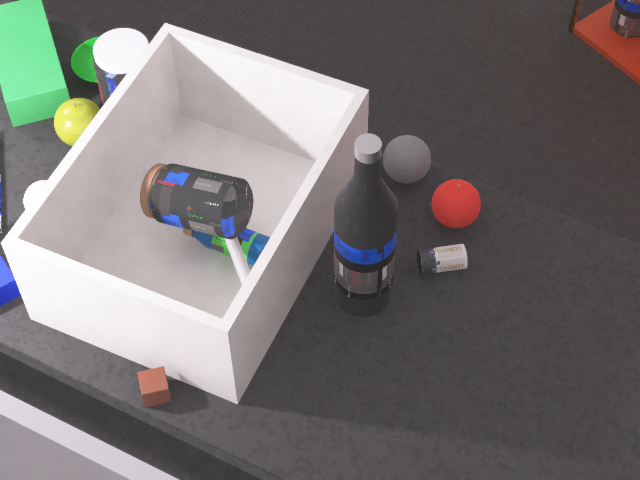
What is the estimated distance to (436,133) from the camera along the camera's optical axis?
8.318 feet

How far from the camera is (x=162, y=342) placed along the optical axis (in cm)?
144.8

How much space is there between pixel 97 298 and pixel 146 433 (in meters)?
0.760

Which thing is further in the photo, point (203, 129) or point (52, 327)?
point (203, 129)

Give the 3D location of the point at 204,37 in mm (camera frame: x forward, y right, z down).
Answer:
(1621, -154, -271)

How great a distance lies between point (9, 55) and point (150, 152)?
26.5 cm

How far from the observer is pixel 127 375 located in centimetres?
151.7

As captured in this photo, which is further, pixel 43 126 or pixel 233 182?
pixel 43 126

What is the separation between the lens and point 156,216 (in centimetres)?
155.4

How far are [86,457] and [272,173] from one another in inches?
27.25

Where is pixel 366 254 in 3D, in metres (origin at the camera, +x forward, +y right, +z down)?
(1.448, 0.056, 0.017)

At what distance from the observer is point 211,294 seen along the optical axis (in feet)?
5.190

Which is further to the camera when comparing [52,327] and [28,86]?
[28,86]

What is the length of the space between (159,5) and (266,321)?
1.460 meters

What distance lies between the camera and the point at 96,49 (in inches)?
65.24

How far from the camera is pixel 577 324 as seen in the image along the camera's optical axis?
155.3cm

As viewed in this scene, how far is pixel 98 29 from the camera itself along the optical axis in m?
2.723
